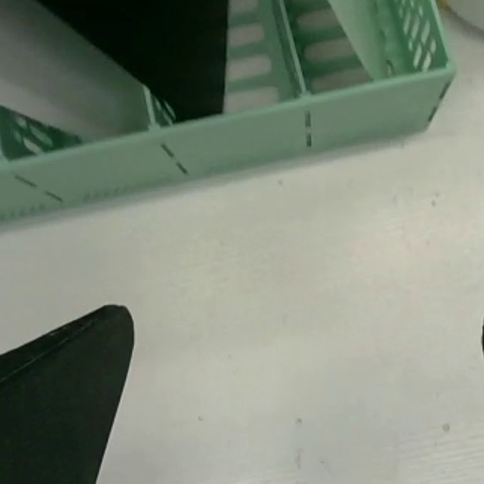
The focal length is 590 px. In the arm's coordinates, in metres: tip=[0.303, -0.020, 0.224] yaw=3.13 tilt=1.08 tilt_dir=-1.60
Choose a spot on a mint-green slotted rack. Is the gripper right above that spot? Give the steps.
Mint-green slotted rack: at (302, 96)
Where the gripper would land: (313, 348)
Offset right in the image ≈ -0.004 m
Offset up in the image ≈ 0.127 m
Image right, in the arm's axes = (cos(yaw), sin(yaw)) = (cos(3.13), sin(3.13)) = (-1.000, 0.012)
Image up, in the arm's axes = (-sin(yaw), cos(yaw)) = (-0.012, -1.000)
Move = offset right × image right + offset up × image up = -0.004 × (-1.000, 0.012) + 0.127 × (-0.012, -1.000) = (0.002, -0.127) m
Goal = tip + move = (0.303, -0.020) + (0.002, -0.127) = (0.305, -0.147) m
Distance to move = √(0.002² + (-0.127)²) = 0.127 m
Lined up (within 0.02 m)? 0.127 ≥ 0.02, so no
